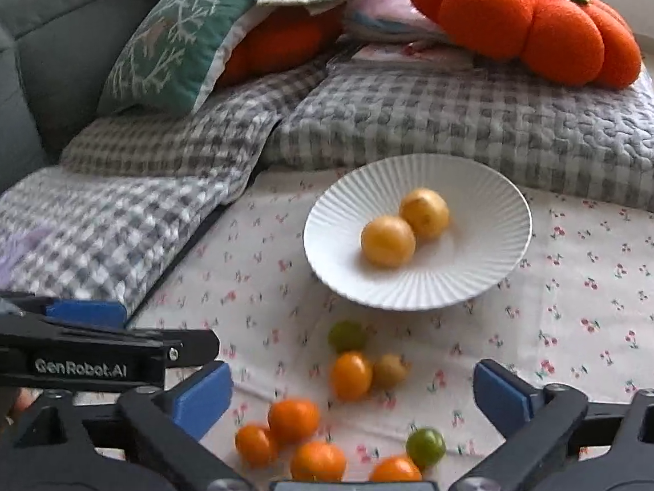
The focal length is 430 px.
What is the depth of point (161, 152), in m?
0.578
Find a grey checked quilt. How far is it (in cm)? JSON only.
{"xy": [588, 143], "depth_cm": 40.7}
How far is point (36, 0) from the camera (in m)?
0.599
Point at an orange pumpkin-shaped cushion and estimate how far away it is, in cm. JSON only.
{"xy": [503, 8], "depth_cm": 42.7}
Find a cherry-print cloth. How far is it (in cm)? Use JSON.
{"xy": [617, 300], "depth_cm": 33.0}
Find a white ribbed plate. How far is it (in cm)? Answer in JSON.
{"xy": [487, 238], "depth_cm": 37.7}
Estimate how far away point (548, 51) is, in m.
0.437
